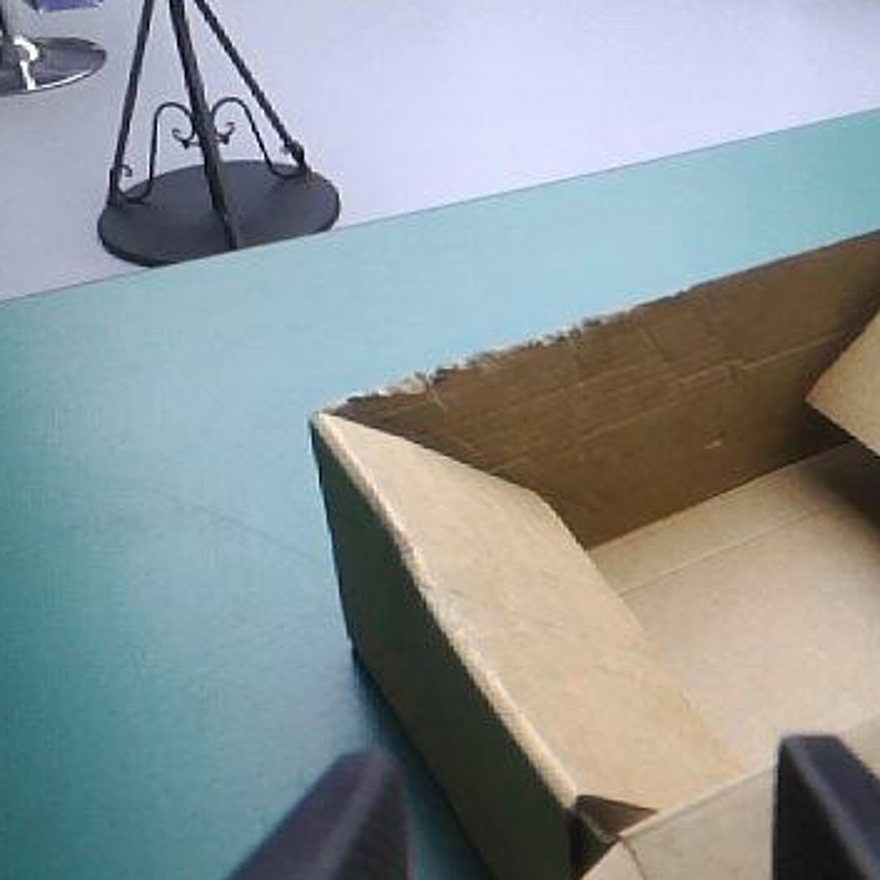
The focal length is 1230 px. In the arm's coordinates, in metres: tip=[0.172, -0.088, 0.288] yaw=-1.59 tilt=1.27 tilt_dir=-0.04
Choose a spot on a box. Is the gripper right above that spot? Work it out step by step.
Box: pixel (664, 537)
Where the gripper would land: below the image
Error right in the image ≈ 0.050 m
Error up in the image ≈ 0.314 m
Image right, in the arm's axes = (cos(yaw), sin(yaw)) = (cos(-1.59), sin(-1.59)) = (-0.019, -1.000)
Image up, in the arm's axes = (-sin(yaw), cos(yaw)) = (1.000, -0.019)
Move = error right × image right + error up × image up = 0.050 × (-0.019, -1.000) + 0.314 × (1.000, -0.019) = (0.313, -0.056) m
New position = tip + move = (0.172, -0.088) + (0.313, -0.056) = (0.485, -0.144) m
Distance to move = √(0.313² + (-0.056)²) = 0.318 m
Lined up (within 0.02 m)? 0.318 ≥ 0.02, so no
